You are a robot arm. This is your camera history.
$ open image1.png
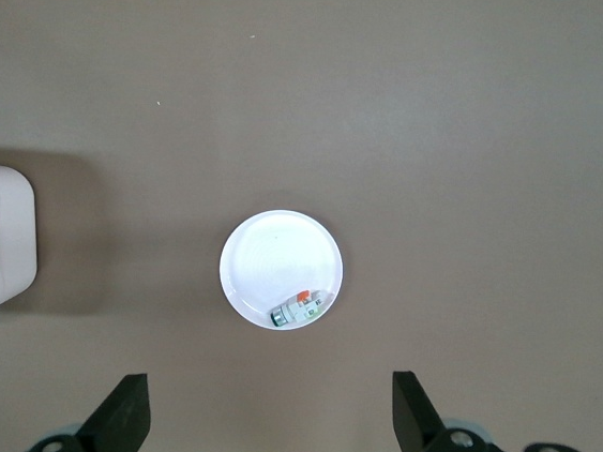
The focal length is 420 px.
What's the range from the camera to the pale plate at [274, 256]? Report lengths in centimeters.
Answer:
62.9
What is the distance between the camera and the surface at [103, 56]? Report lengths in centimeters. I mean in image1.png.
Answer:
59.6
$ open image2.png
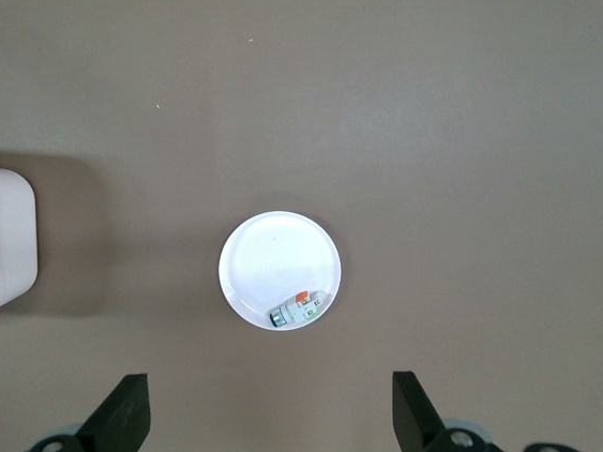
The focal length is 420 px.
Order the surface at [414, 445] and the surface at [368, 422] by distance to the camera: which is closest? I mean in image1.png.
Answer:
surface at [414, 445]
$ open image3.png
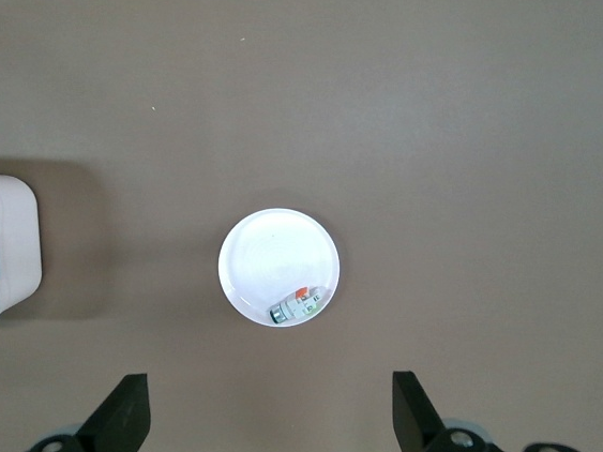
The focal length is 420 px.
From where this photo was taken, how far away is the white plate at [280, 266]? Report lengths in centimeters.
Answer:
63.9
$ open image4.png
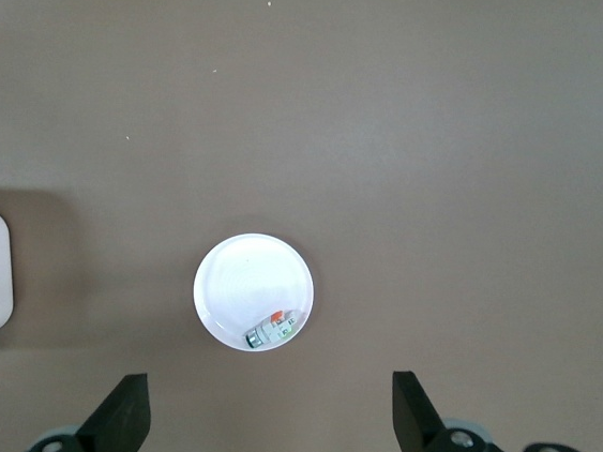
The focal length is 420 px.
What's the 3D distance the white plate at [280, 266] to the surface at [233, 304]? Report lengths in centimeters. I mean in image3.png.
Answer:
9.2
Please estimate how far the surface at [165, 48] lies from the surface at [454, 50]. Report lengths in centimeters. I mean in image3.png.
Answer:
41.9
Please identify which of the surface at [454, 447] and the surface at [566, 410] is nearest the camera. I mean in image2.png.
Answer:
surface at [454, 447]
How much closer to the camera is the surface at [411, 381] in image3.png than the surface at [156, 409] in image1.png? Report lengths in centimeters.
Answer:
53.6
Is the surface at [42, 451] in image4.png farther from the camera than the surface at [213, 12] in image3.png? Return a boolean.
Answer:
false
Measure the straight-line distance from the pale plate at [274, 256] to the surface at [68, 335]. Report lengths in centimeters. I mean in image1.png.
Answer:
35.8
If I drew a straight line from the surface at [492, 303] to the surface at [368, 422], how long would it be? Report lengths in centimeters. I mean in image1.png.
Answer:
27.5
